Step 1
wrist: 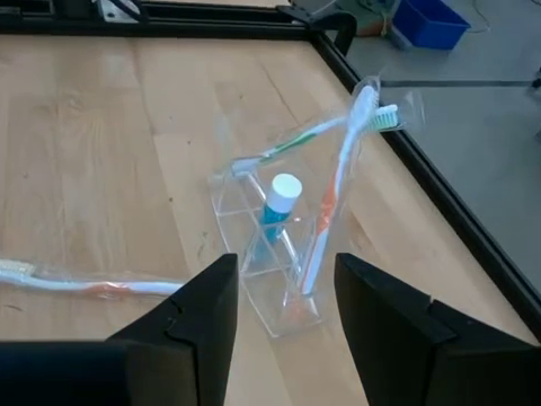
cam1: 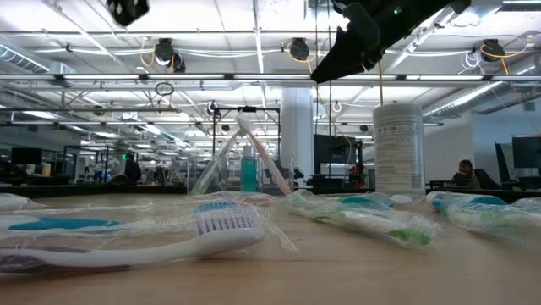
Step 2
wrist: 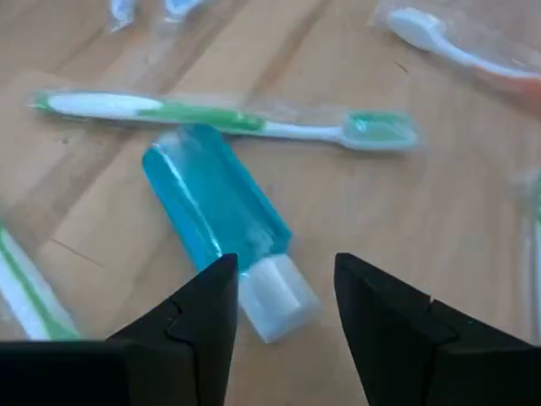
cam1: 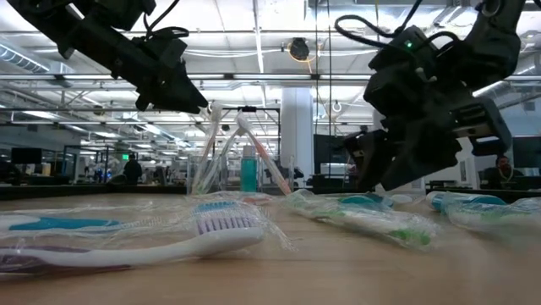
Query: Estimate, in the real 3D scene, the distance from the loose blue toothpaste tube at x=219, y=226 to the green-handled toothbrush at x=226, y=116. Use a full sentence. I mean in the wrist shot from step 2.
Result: The distance separating the loose blue toothpaste tube at x=219, y=226 and the green-handled toothbrush at x=226, y=116 is roughly 65 mm.
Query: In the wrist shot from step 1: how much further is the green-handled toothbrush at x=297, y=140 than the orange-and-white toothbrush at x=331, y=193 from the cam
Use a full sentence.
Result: The camera's distance to the green-handled toothbrush at x=297, y=140 is greater than its distance to the orange-and-white toothbrush at x=331, y=193 by 44 mm.
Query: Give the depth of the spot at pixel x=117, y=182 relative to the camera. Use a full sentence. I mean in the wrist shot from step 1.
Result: In camera coordinates, the spot at pixel x=117, y=182 has a depth of 347 mm.
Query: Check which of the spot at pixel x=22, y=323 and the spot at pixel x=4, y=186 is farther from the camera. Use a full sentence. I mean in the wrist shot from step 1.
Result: Looking at the spot at pixel x=22, y=323 and the spot at pixel x=4, y=186, the one further back is the spot at pixel x=4, y=186.
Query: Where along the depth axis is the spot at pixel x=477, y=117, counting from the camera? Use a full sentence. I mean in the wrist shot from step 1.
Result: Looking through the camera, the spot at pixel x=477, y=117 is about 2368 mm away.
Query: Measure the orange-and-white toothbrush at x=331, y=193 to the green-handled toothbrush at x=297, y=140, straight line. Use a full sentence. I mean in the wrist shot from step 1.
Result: The straight-line distance between the orange-and-white toothbrush at x=331, y=193 and the green-handled toothbrush at x=297, y=140 is 68 mm.
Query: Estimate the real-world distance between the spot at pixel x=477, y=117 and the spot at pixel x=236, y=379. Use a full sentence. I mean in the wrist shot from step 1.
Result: The spot at pixel x=477, y=117 and the spot at pixel x=236, y=379 are 2584 mm apart.
